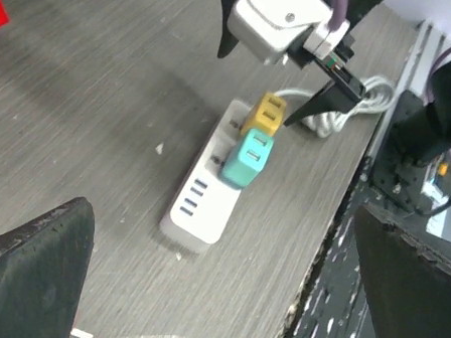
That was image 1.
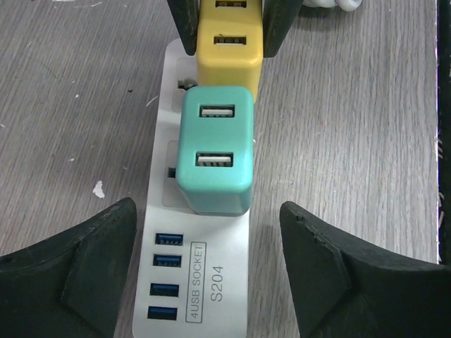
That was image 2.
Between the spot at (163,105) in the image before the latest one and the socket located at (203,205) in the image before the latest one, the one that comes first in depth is the socket located at (203,205) in the image before the latest one.
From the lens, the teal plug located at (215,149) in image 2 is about 9.9 cm away.
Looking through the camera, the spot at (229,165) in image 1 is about 37.8 cm away.
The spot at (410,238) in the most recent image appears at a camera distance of 16.6 cm.
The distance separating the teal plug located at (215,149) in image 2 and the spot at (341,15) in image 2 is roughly 17.4 cm.
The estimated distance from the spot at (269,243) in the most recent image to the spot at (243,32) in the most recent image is 10.7 cm.
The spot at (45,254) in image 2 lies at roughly 7.6 cm from the camera.
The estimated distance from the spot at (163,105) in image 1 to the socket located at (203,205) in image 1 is 12.6 cm.
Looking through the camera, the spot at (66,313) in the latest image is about 7.5 cm away.
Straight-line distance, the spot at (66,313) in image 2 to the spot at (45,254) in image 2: 1.6 cm.
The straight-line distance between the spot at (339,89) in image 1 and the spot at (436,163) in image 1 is 35.1 cm.
